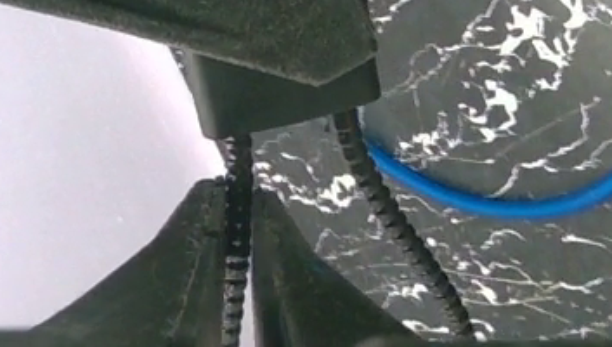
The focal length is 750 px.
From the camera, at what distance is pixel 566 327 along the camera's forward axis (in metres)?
0.499

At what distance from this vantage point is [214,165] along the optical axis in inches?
32.10

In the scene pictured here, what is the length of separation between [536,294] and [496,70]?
153 millimetres

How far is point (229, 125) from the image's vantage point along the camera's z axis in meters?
0.129

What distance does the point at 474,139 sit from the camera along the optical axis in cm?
49.7

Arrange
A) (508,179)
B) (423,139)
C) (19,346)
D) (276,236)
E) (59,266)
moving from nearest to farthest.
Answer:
1. (19,346)
2. (276,236)
3. (508,179)
4. (423,139)
5. (59,266)

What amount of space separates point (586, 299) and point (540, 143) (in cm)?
10.2

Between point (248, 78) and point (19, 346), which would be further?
point (248, 78)

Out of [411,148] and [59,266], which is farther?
[59,266]

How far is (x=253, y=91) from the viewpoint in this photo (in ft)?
0.414

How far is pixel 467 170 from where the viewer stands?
0.515 meters

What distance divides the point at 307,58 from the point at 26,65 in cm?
69.6

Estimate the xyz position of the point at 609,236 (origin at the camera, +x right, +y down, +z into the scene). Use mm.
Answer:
(172, 35, 444)

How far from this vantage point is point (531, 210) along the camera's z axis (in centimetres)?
47.8

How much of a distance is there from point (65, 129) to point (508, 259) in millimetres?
456

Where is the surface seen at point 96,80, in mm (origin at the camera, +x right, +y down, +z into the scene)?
(-222, -98, 775)

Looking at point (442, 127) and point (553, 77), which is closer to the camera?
point (553, 77)

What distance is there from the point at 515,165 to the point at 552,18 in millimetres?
101

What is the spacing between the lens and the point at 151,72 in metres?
0.809

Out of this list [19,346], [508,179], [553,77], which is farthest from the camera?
[508,179]

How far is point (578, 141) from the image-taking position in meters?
0.434

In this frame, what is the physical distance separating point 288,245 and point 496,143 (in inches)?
15.55

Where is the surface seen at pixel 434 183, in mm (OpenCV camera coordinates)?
(90, 6, 541)
